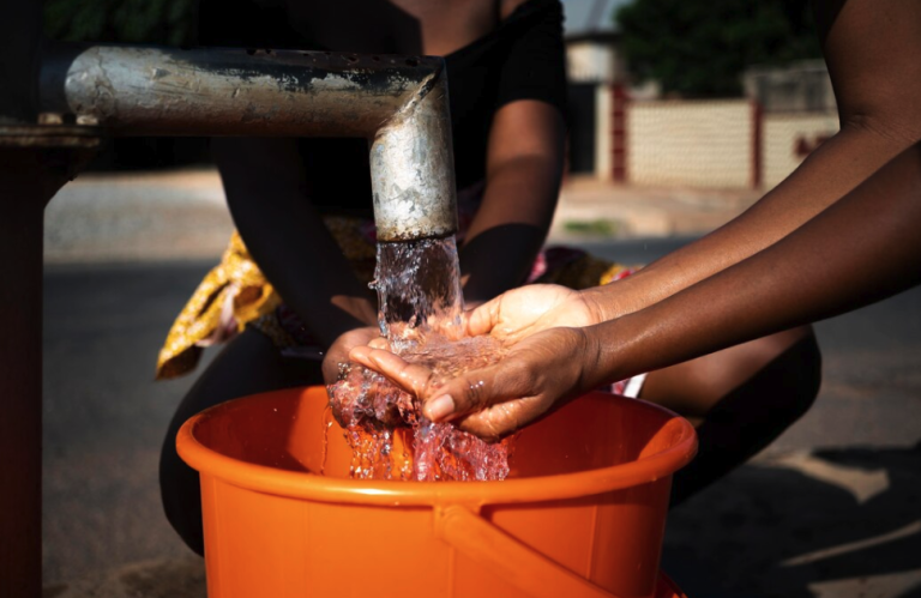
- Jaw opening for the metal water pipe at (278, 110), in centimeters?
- The span of the metal water pipe at (278, 110) from edge to edge is 6.1 centimeters.
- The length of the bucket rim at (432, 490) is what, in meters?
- Along its longest axis, the bucket rim at (432, 490) measures 0.347 meters.
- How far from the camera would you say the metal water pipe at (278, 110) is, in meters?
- Looking through the camera, the metal water pipe at (278, 110) is about 1.047 meters away.
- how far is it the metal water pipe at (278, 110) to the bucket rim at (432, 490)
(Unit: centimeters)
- The Euclidean distance from the metal water pipe at (278, 110) to the bucket rim at (432, 490) measures 29.1 centimeters.
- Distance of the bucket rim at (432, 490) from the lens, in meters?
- From the lens, the bucket rim at (432, 490) is about 0.996 meters away.
